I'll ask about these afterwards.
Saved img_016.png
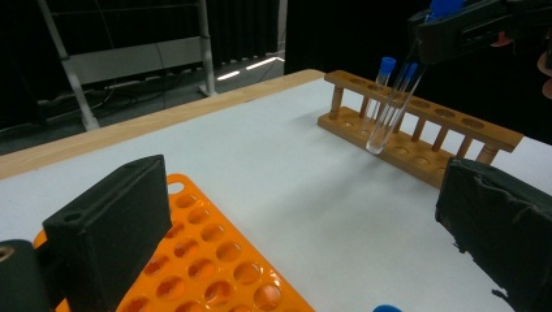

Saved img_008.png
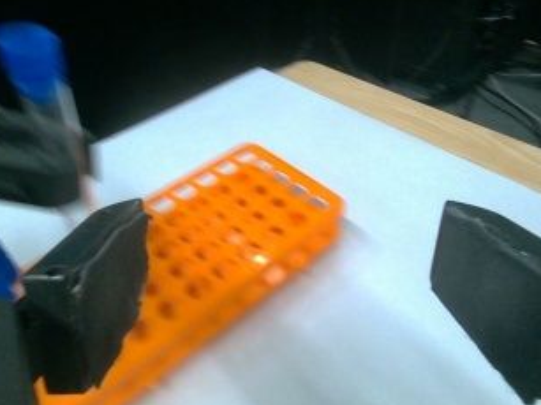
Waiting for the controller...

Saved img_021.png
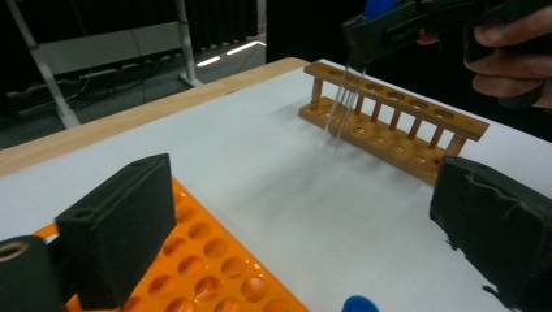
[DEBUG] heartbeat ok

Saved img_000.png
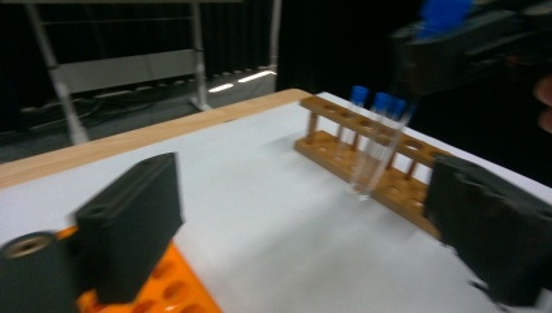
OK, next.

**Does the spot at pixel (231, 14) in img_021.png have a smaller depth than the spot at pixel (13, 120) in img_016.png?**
nope

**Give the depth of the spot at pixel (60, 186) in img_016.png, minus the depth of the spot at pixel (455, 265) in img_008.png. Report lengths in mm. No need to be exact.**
237mm

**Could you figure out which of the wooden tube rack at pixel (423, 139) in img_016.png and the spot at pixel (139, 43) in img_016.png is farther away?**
the spot at pixel (139, 43) in img_016.png

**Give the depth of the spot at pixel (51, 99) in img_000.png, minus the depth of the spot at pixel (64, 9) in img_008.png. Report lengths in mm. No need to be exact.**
969mm

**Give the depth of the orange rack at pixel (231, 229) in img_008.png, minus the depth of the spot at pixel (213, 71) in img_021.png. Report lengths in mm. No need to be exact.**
-1804mm

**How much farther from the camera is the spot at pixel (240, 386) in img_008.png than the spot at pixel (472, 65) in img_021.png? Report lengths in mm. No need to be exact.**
54mm

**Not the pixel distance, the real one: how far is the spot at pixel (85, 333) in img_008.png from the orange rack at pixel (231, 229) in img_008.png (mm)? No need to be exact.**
229mm

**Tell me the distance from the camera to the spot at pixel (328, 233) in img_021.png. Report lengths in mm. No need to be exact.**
293mm

